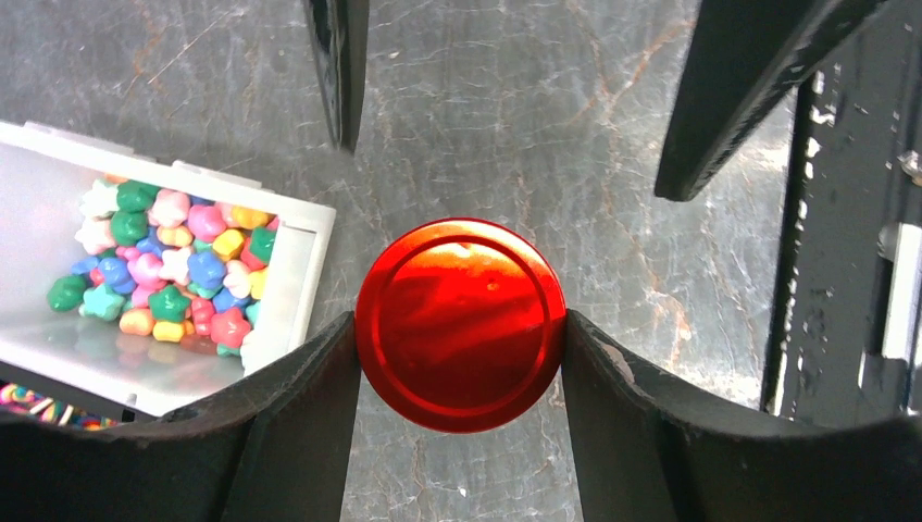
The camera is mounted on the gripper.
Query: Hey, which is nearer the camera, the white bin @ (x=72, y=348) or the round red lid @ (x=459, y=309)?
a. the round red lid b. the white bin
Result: a.
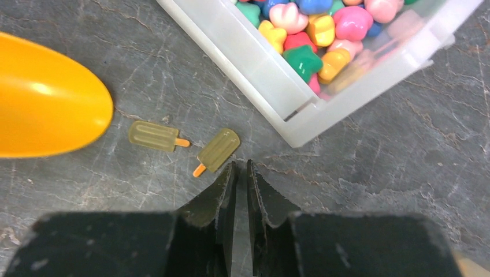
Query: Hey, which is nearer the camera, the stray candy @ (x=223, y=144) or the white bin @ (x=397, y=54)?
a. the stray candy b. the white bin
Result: b.
